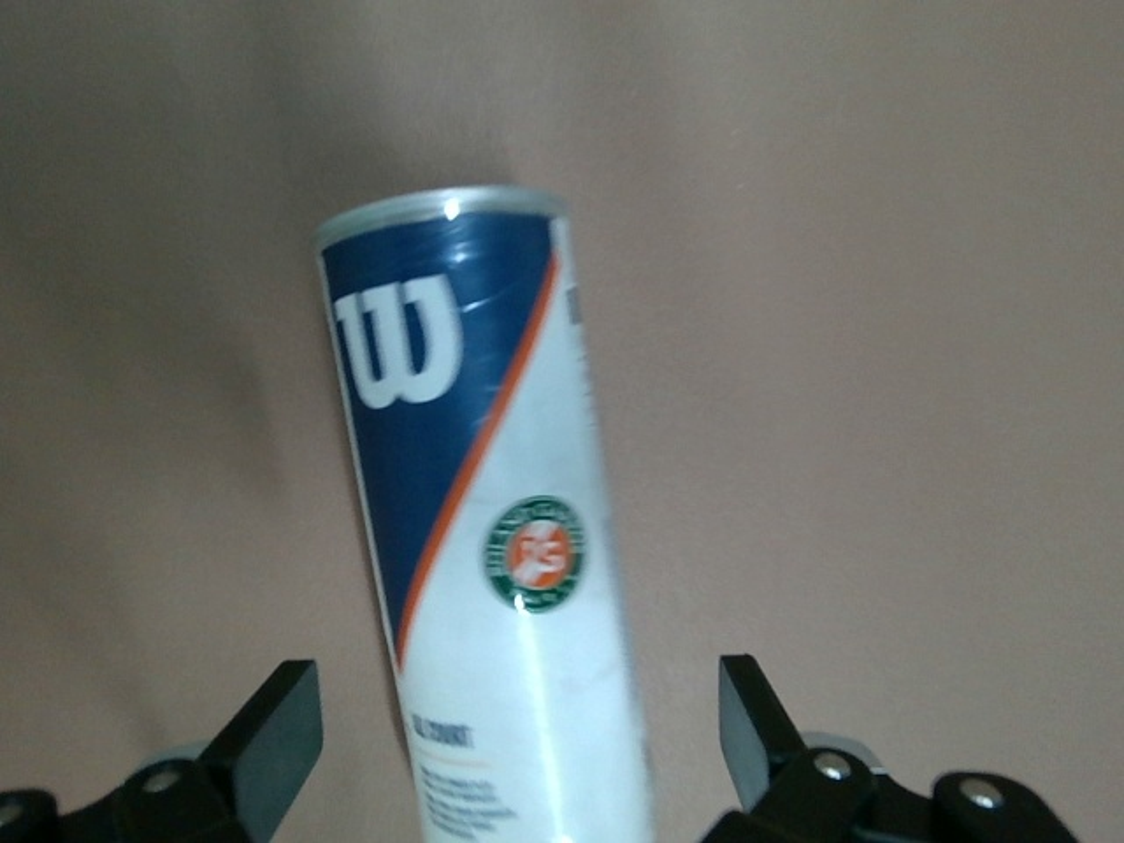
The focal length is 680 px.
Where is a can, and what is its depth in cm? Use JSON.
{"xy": [453, 317], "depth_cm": 16.2}
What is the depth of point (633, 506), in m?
0.255
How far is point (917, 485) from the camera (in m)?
0.274
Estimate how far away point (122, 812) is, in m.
0.097
